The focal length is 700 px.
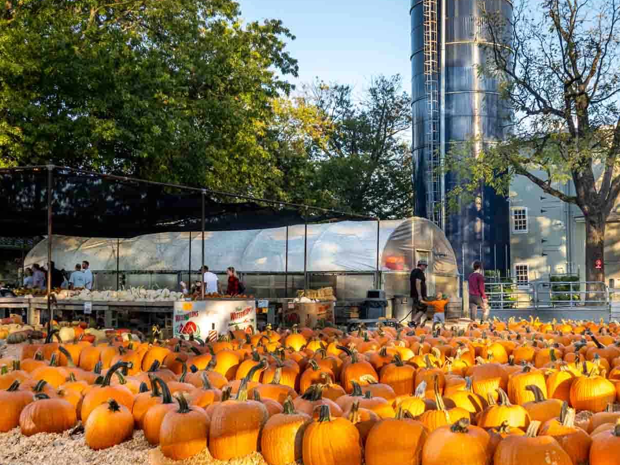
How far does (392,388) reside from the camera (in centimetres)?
525

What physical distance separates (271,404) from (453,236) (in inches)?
1100

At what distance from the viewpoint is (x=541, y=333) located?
26.9 ft

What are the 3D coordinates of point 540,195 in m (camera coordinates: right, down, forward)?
(11.32, -1.83, 33.81)

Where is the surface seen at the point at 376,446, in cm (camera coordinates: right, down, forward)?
(35, 111, 358)

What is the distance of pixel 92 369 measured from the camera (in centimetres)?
671

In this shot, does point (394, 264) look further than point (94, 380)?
Yes

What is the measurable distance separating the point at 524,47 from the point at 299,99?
53.5 ft

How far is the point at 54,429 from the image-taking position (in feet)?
15.4

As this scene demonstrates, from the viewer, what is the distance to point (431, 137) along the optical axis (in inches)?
1242

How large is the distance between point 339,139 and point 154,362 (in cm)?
3782

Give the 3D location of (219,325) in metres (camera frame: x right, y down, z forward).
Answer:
(-1.27, 1.32, 10.01)

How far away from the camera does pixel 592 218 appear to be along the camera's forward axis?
24.5m

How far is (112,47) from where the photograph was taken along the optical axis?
18.1 meters

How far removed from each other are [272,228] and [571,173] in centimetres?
1205

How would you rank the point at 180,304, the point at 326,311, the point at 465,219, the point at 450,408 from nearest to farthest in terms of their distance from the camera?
the point at 450,408, the point at 180,304, the point at 326,311, the point at 465,219

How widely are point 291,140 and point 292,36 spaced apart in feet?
31.6

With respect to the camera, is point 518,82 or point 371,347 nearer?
point 371,347

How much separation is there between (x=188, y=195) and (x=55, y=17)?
20.6 feet

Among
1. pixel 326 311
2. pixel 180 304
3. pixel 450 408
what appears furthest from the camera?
pixel 326 311

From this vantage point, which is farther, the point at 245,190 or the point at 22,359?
the point at 245,190

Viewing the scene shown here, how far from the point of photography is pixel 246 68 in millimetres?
21021

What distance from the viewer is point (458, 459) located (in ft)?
10.7
